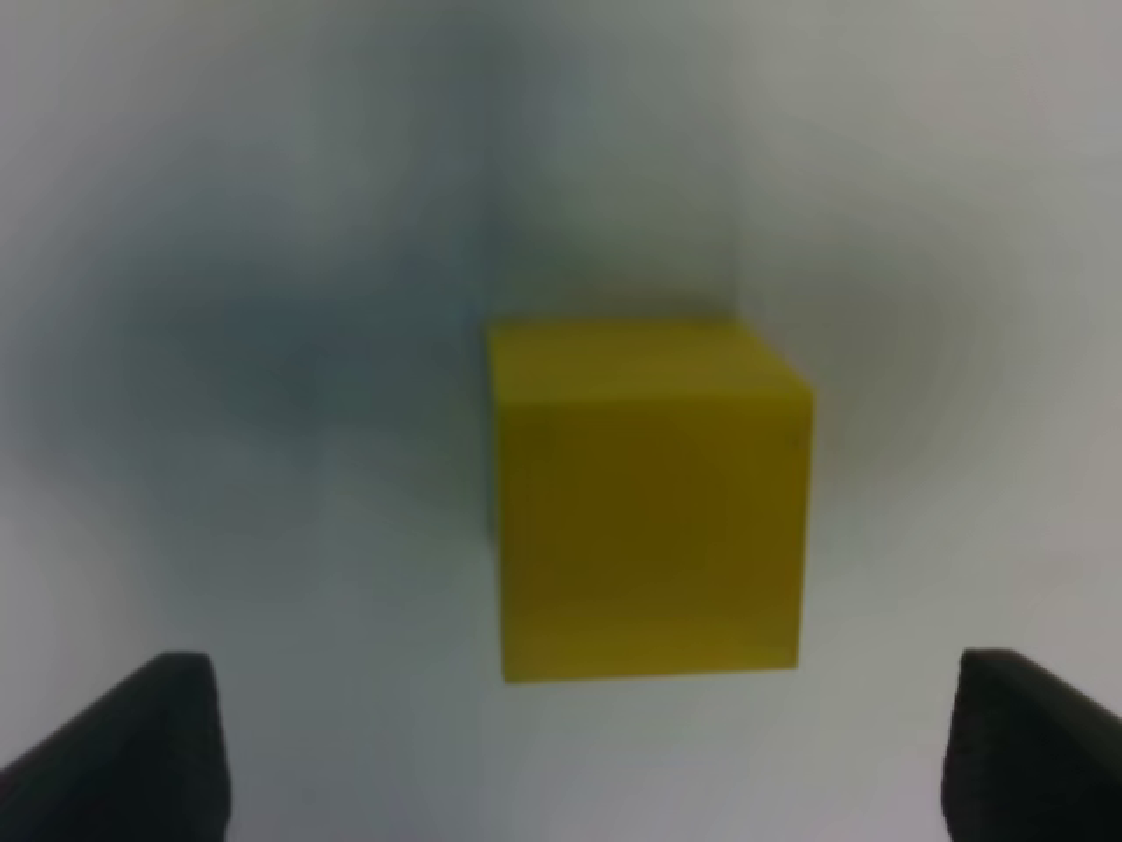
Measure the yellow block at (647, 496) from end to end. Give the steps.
True span ~ 4.2 cm
Edge pixels: (498, 503), (806, 489)
Apparent span = sqrt((806 - 498)**2 + (503 - 489)**2) = 308 px
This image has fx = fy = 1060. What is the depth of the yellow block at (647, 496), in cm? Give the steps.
Distance from the camera = focal length * true span / apparent span = 1060 * 4.2 / 308 = 14.5 cm
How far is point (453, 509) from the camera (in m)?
0.190
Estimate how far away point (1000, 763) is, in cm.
10.6
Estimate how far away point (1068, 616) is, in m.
0.205
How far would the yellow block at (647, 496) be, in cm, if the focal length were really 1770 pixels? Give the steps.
Distance from the camera = focal length * true span / apparent span = 1770 * 4.2 / 308 = 24.1 cm
